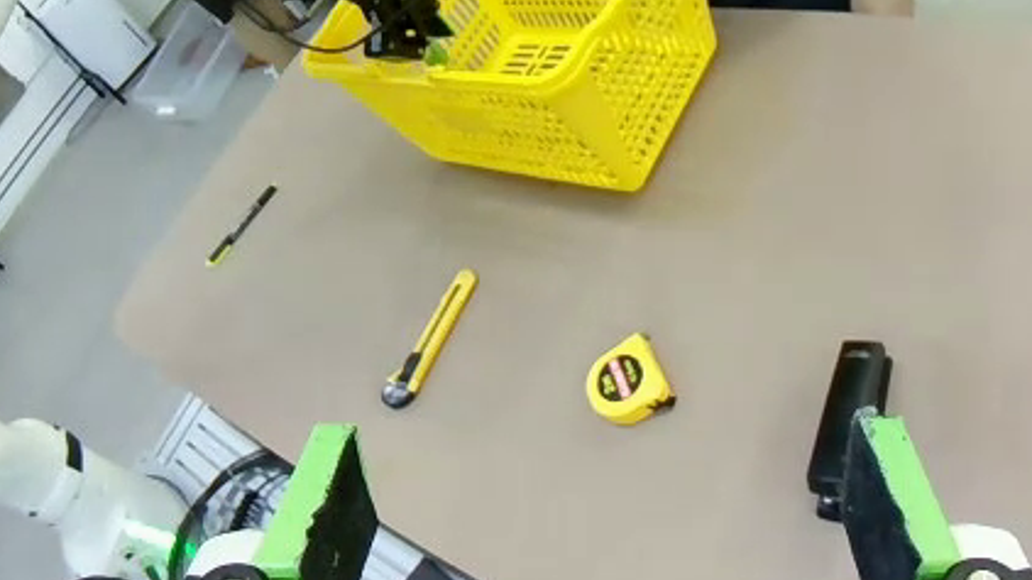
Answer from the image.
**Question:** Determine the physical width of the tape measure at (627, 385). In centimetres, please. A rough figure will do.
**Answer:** I'd say 6 cm.

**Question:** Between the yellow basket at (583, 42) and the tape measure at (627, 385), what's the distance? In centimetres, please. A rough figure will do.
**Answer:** Somewhere around 26 cm.

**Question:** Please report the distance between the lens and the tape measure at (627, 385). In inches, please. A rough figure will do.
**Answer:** It's 26 in away.

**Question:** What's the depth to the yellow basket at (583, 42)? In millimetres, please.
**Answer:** Roughly 649 mm.

